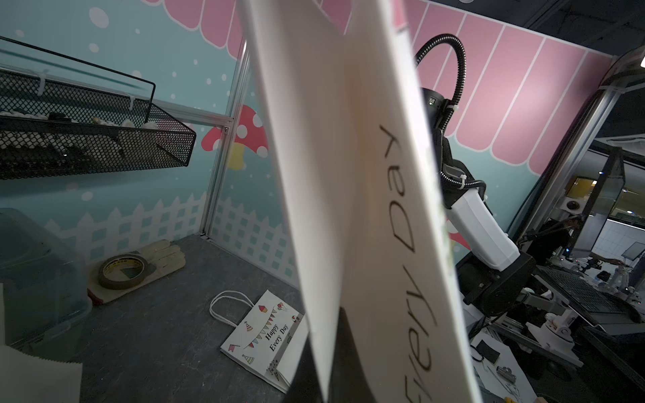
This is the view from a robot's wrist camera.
**Let me know the depth of the point at column 234, row 179. In centimetres, please. No need to be exact.**
89 centimetres

**Estimate, in the real 3D scene, the distance from the point at column 234, row 179 to the point at column 517, row 341. In centimetres, please. No need to be exact.**
140 centimetres

**So which is further, the point at column 152, row 173 or the point at column 534, row 336?**
the point at column 534, row 336

